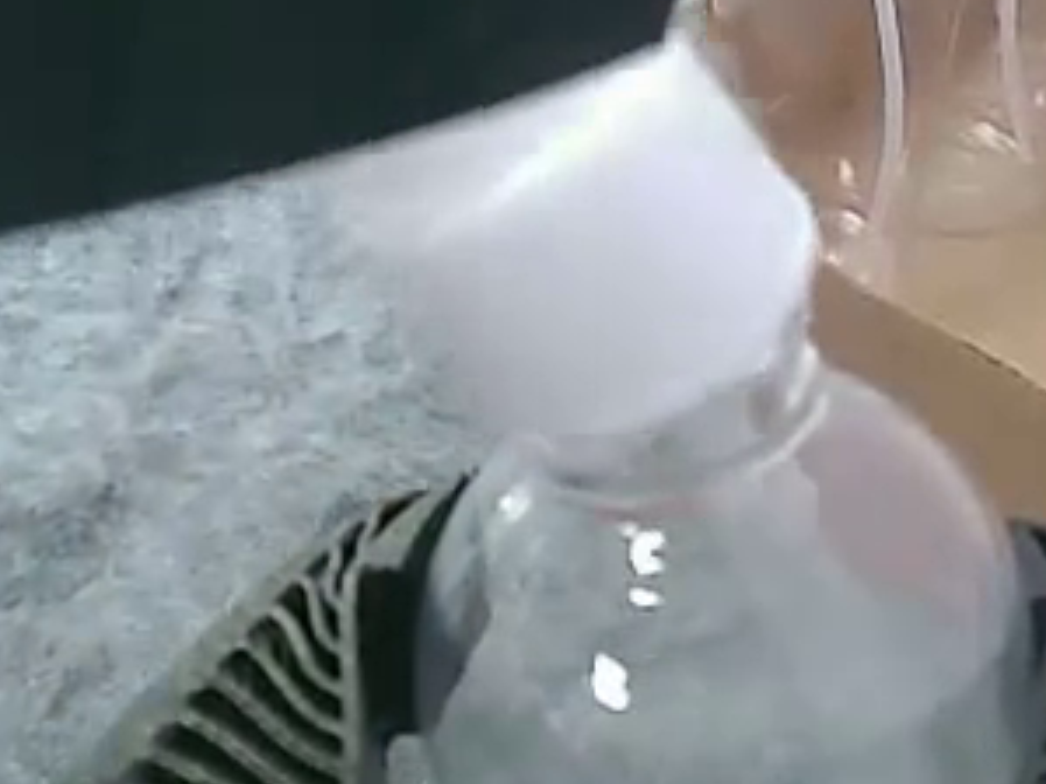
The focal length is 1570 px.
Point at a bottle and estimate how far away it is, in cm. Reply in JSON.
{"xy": [725, 649], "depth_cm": 10.9}
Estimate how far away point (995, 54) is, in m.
0.33
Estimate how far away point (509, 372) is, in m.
0.10
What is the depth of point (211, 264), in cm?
30.0
